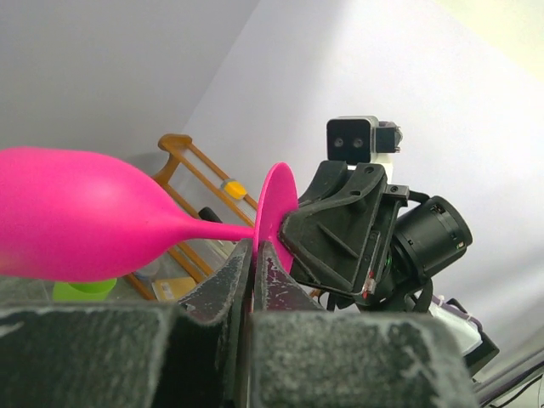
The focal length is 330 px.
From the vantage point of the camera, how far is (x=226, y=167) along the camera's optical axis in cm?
94.3

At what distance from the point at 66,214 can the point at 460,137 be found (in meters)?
0.797

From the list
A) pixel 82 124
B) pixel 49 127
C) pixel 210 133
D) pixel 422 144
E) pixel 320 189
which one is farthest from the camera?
pixel 210 133

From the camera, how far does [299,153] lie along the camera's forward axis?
864 mm

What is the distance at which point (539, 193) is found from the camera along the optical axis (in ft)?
2.317

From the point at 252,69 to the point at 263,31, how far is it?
0.312ft

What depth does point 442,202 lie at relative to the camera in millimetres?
312

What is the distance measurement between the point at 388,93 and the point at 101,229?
29.89 inches

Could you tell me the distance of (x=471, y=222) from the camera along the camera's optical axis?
0.762 meters

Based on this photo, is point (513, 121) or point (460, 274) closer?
point (513, 121)

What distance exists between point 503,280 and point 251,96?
76.1cm

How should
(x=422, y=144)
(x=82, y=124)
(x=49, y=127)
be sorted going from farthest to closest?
(x=422, y=144) → (x=82, y=124) → (x=49, y=127)

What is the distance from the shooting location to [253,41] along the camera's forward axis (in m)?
0.849

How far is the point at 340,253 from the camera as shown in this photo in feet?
0.737

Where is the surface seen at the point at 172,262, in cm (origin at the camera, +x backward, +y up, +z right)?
(-89.2, -15.0, -26.6)

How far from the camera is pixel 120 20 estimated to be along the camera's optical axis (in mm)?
601

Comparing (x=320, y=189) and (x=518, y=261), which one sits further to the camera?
(x=518, y=261)

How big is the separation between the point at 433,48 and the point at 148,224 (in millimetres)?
782

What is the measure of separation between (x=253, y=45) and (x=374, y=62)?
1.008ft

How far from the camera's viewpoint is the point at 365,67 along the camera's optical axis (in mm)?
773

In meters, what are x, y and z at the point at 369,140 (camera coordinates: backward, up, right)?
(-0.281, 0.055, 0.083)

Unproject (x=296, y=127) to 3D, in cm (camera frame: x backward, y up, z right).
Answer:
(-85.3, 20.3, 6.4)
